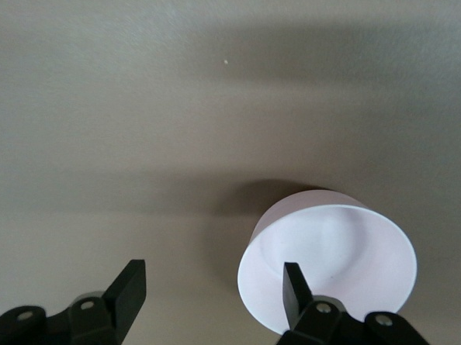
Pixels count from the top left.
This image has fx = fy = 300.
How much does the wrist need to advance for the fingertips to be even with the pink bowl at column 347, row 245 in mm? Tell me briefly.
Something like 79 mm.
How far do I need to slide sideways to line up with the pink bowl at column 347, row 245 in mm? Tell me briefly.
Maybe 103 mm to the right.
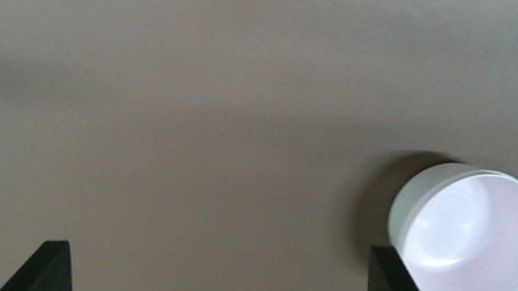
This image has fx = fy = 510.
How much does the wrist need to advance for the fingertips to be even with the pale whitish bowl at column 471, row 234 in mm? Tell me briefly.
Something like 235 mm.
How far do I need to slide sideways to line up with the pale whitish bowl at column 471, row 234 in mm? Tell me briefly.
Maybe 187 mm to the right.
